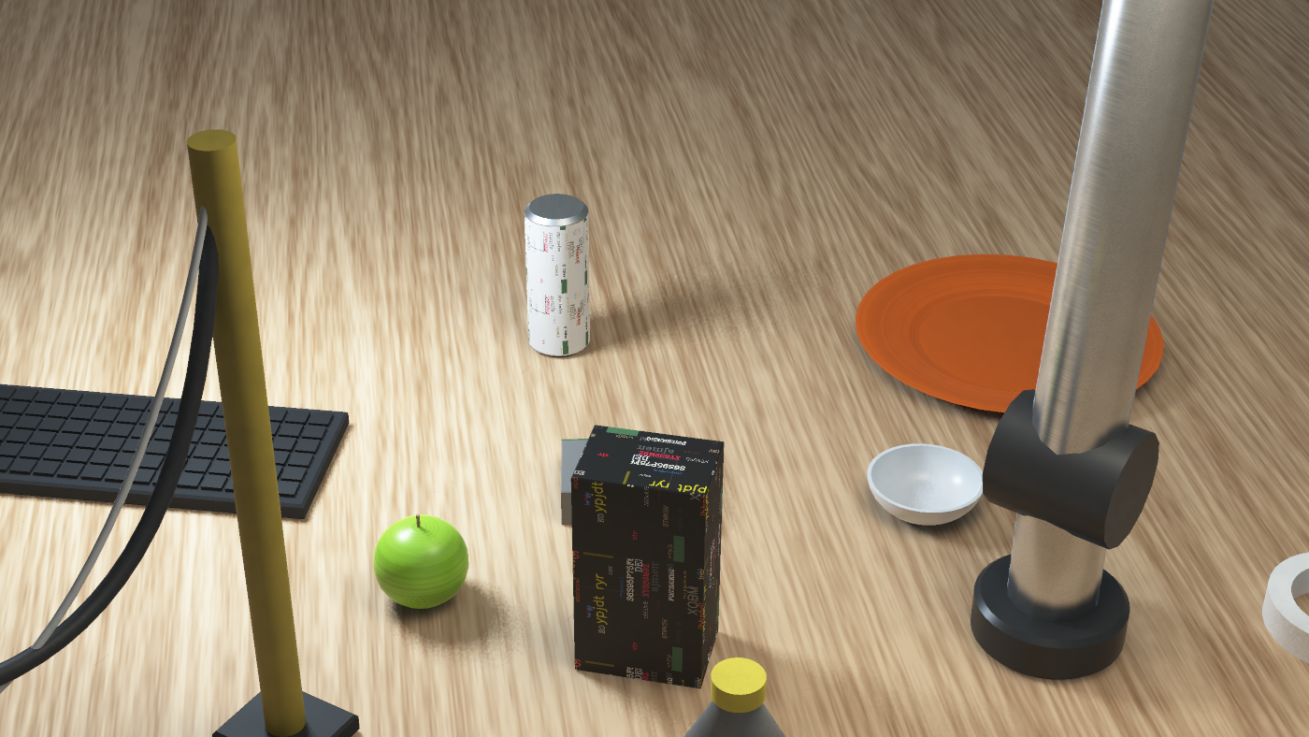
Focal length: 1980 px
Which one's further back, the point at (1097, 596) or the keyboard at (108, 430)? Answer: The keyboard at (108, 430).
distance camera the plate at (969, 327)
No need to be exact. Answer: 1.7 m.
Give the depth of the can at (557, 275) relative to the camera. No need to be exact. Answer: 1.6 m.
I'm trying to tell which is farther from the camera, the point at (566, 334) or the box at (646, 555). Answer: The point at (566, 334).
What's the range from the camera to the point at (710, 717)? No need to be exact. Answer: 1.1 m.
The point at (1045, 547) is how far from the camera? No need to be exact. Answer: 1.3 m.
